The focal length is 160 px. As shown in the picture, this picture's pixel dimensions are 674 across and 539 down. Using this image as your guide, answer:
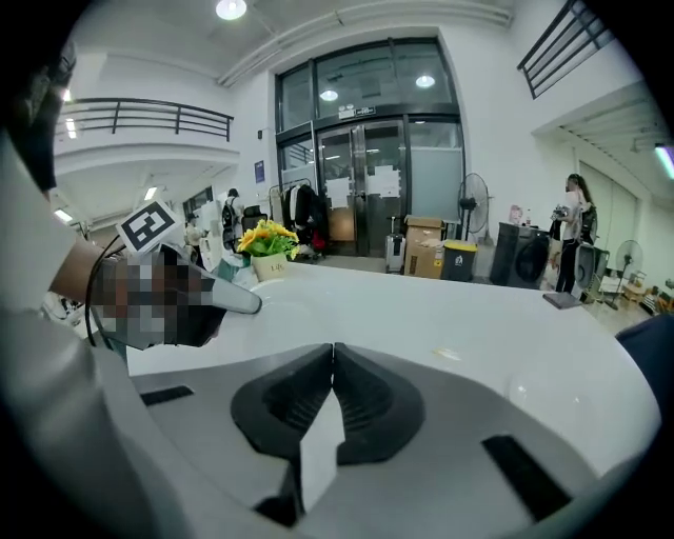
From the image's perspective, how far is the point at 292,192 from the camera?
2.54 meters

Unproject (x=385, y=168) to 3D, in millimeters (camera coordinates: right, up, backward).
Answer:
(830, 1665, -2403)

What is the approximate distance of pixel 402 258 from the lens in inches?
82.13

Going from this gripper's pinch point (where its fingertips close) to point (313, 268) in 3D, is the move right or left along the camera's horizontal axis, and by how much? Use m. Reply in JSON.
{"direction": "left", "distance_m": 0.080}

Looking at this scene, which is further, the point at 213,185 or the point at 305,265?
the point at 213,185

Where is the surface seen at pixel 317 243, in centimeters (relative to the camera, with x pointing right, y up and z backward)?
(-35.5, 41.0, -282.7)

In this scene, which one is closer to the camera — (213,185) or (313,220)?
(313,220)

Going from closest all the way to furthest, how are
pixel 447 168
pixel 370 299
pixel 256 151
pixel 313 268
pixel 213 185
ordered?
pixel 370 299
pixel 313 268
pixel 447 168
pixel 256 151
pixel 213 185

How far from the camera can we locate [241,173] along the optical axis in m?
3.08

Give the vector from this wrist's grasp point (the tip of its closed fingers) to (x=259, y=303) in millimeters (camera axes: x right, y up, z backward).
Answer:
(-81, 11, -62)

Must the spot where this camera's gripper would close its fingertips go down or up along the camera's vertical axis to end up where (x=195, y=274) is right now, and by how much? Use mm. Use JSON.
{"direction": "up", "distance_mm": 45}

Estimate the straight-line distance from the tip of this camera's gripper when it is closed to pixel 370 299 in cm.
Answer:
27.5

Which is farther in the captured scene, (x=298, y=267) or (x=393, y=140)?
(x=393, y=140)

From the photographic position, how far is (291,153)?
293.6 cm

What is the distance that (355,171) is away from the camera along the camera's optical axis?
2.60m

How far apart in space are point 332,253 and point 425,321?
312.4 centimetres

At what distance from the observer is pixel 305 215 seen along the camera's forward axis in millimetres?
2658

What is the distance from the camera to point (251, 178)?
303.8 cm

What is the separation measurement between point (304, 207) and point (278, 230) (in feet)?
7.66

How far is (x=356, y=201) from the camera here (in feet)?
9.17

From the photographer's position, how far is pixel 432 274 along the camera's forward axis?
6.198 ft

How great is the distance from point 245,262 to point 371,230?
2696 millimetres

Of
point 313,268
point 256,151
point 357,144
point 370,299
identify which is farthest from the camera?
point 256,151

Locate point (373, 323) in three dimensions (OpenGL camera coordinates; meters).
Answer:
(0.069, -0.109, -0.289)

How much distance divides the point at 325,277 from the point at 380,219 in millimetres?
2559

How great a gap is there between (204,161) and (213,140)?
0.48 meters

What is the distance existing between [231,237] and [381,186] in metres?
2.86
